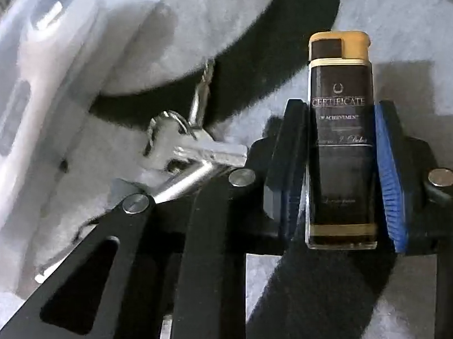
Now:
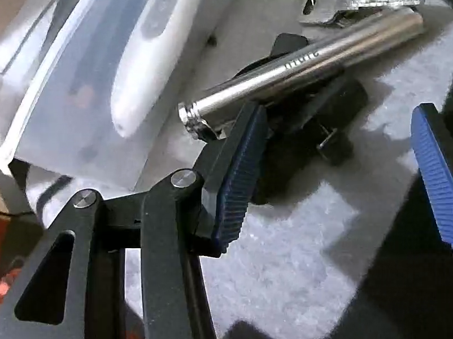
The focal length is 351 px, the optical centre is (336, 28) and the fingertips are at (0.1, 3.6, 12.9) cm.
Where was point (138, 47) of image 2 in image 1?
out of view
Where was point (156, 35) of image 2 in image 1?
[6, 155]
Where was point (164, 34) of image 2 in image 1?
[11, 156]
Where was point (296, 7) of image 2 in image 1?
[138, 144]
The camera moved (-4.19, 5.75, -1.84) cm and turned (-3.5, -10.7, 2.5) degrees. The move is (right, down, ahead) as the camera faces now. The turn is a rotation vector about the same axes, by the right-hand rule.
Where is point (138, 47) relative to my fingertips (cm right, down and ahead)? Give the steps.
Same point in image 1: out of view, so can't triangulate
Depth by eye ≈ 14.8 cm
Right of the camera ≈ -9.4 cm
Down from the camera ≈ 0.9 cm
From the fingertips = (right, down, depth) - fingertips = (-9.4, 0.9, 14.8) - (0.1, 3.6, 12.9) = (-9.5, -2.7, 1.9) cm
Would the fingertips close on that exact spot? no
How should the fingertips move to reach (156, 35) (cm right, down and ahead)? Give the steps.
Same point in image 1: (6, 155)
Lens distortion: too large to triangulate
Depth by eye ≈ 15.0 cm
Right of the camera ≈ -8.5 cm
Down from the camera ≈ 0.3 cm
From the fingertips = (right, down, depth) - fingertips = (-8.5, 0.3, 15.0) - (0.1, 3.6, 12.9) = (-8.6, -3.3, 2.1) cm
Would the fingertips close on that exact spot? no
